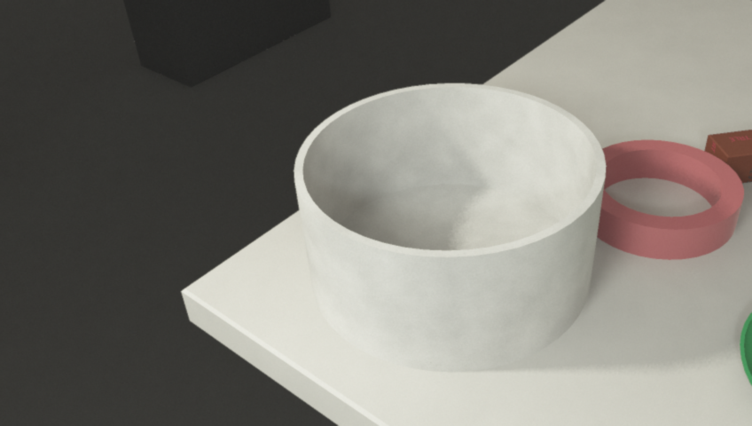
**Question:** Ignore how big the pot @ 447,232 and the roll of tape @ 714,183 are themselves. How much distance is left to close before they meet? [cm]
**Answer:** ~1.2 cm

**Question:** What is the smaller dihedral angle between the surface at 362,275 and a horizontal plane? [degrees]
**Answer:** ~90°

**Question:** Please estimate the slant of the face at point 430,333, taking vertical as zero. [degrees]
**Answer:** ~0°

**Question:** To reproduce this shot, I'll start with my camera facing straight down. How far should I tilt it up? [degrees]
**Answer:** ~53°

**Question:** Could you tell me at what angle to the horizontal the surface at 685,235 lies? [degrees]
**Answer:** ~90°

